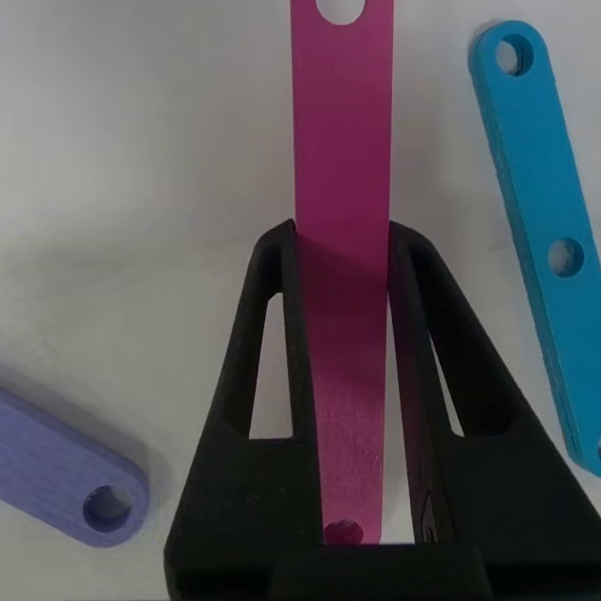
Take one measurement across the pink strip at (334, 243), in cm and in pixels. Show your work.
True span ≈ 1.7 cm
Edge pixels: (298, 243), (387, 243)
Apparent span = 387 - 298 = 89 px
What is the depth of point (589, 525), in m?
0.068
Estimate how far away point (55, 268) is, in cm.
13.5
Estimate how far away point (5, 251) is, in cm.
13.3
